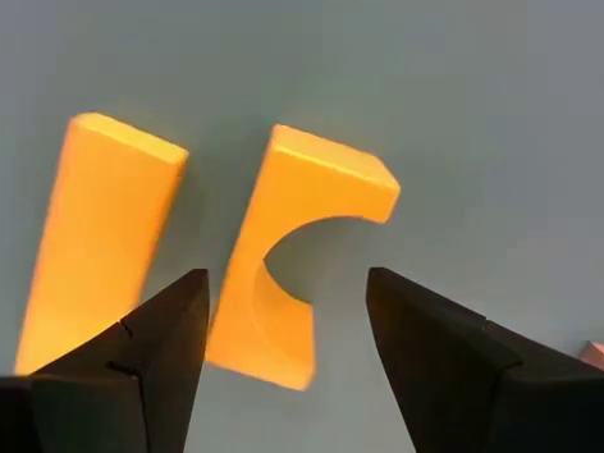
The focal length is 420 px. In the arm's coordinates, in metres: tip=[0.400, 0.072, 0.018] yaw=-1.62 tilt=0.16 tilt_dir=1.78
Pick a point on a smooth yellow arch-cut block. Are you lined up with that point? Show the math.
Smooth yellow arch-cut block: at (254, 236)
Spot straight below the gripper: (303, 253)
Error right in the image ≈ -0.011 m
Error up in the image ≈ 0.018 m
Image right, in the arm's axes = (cos(yaw), sin(yaw)) = (cos(-1.62), sin(-1.62)) = (-0.049, -0.999)
Image up, in the arm's axes = (-sin(yaw), cos(yaw)) = (0.999, -0.049)
Move = error right × image right + error up × image up = -0.011 × (-0.049, -0.999) + 0.018 × (0.999, -0.049) = (0.019, 0.010) m
New position = tip + move = (0.400, 0.072) + (0.019, 0.010) = (0.419, 0.082) m
Length of the move = √(0.019² + 0.010²) = 0.021 m
Lined up (within 0.02 m)? 0.021 ≥ 0.02, so no
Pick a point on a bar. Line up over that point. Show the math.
Bar: at (96, 242)
Spot straight below the gripper: (303, 253)
Error right in the image ≈ -0.057 m
Error up in the image ≈ 0.009 m
Image right, in the arm's axes = (cos(yaw), sin(yaw)) = (cos(-1.62), sin(-1.62)) = (-0.049, -0.999)
Image up, in the arm's axes = (-sin(yaw), cos(yaw)) = (0.999, -0.049)
Move = error right × image right + error up × image up = -0.057 × (-0.049, -0.999) + 0.009 × (0.999, -0.049) = (0.012, 0.057) m
New position = tip + move = (0.400, 0.072) + (0.012, 0.057) = (0.412, 0.129) m
Length of the move = √(0.012² + 0.057²) = 0.058 m
Lined up before moving (within 0.02 m)? 0.058 ≥ 0.02, so no
